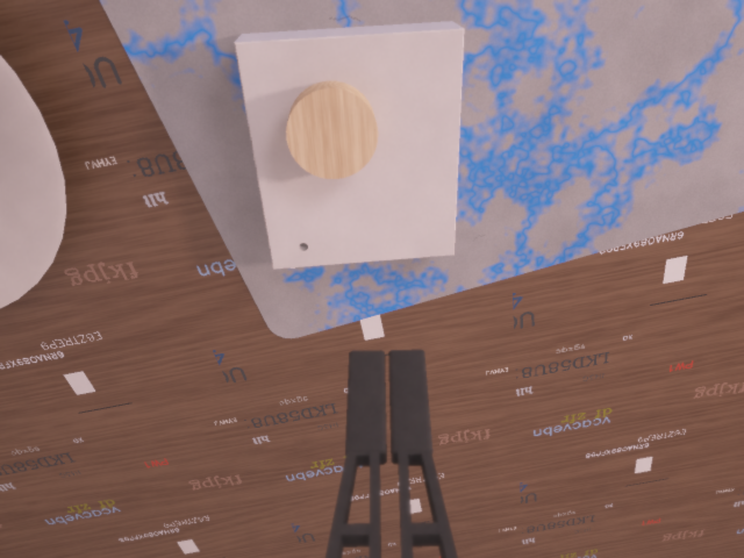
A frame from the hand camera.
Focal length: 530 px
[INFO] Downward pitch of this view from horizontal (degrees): 57°
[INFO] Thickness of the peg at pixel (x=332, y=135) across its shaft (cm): 3 cm
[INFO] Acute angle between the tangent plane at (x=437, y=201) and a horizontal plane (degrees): 0°
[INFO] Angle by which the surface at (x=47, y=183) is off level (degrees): 21°
